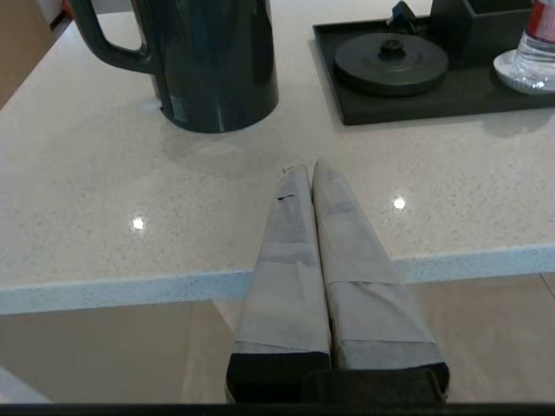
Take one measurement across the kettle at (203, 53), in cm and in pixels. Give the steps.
True size: about 18.1 cm
Endpoints: (93, 53), (274, 53)
Apparent size = 274 - 93 = 181 px
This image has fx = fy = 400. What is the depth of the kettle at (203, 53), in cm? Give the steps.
Distance = focal length * true size / apparent size = 400 * 18.1 / 181 = 40.0 cm
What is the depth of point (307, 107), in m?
0.48
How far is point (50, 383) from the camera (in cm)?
50.3
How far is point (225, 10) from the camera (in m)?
0.37
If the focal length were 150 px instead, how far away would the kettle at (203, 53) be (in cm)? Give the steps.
Distance = focal length * true size / apparent size = 150 * 18.1 / 181 = 15.0 cm
